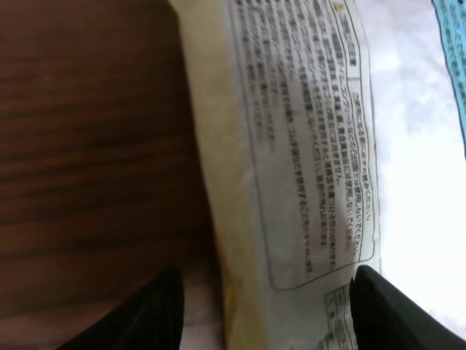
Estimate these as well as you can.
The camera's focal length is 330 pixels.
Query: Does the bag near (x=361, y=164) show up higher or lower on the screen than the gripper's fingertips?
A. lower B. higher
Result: B.
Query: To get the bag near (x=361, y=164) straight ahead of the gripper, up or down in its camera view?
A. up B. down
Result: A.
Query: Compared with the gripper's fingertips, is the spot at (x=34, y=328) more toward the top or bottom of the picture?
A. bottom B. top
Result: A.
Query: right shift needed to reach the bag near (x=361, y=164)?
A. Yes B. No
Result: A.
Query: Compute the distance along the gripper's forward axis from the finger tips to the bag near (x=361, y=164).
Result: 0.008 m
